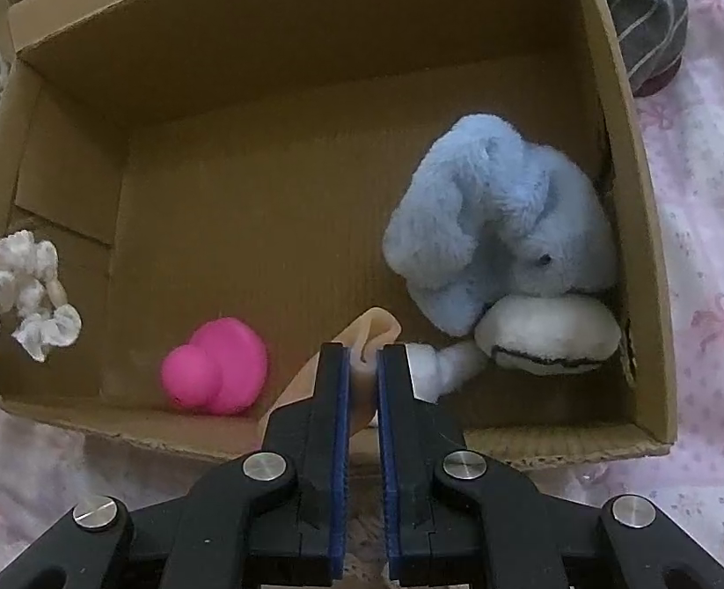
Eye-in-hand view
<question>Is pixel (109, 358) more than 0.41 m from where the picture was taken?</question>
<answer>no</answer>
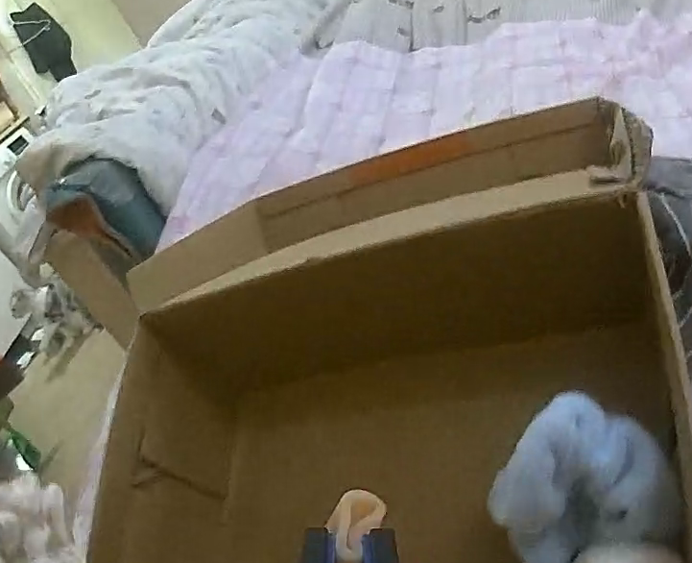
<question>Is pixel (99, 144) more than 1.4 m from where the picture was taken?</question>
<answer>no</answer>
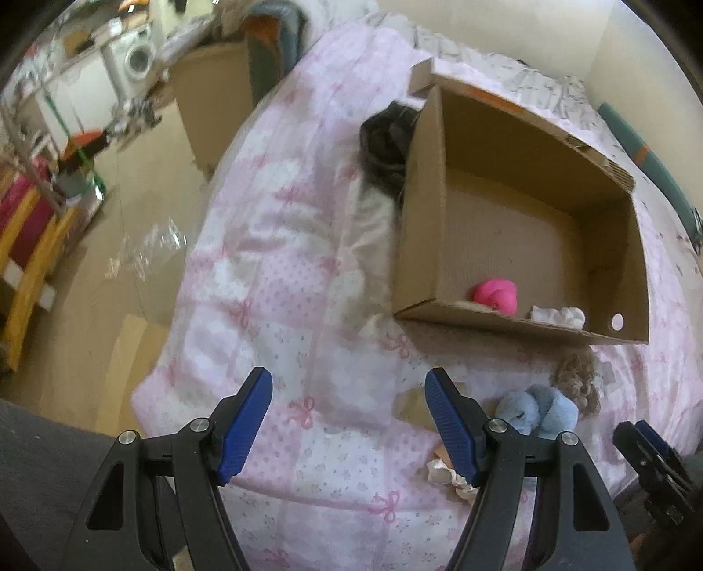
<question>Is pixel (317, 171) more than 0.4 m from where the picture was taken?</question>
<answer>no</answer>
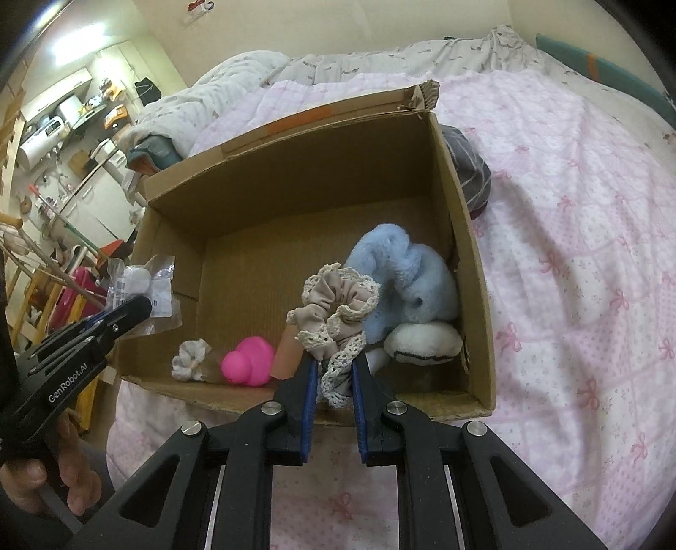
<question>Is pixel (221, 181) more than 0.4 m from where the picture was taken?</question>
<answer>no</answer>
